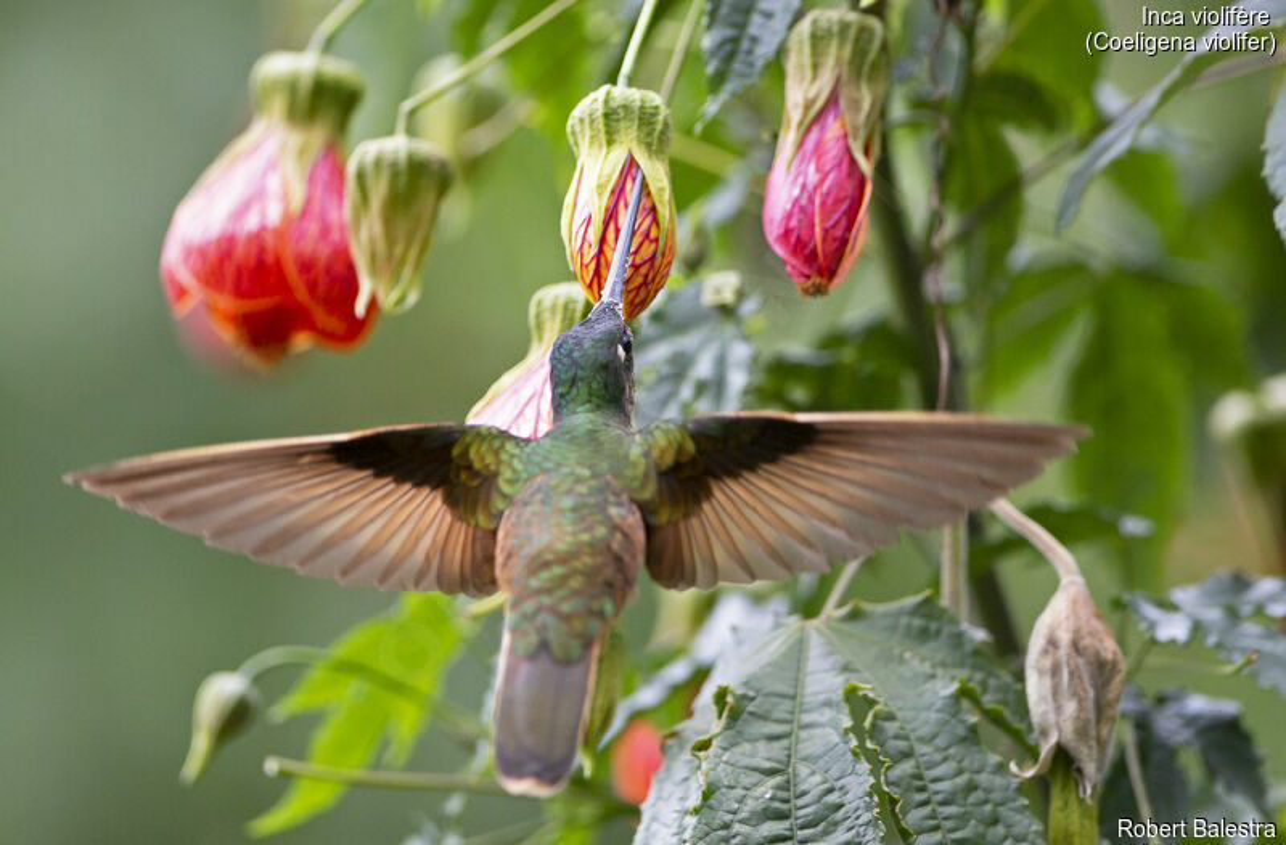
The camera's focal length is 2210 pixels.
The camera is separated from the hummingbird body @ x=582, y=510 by 15in.
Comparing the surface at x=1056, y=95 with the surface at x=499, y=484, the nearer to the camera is the surface at x=499, y=484.
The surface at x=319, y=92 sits 20in from the camera.
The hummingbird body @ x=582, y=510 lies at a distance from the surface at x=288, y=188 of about 5in.
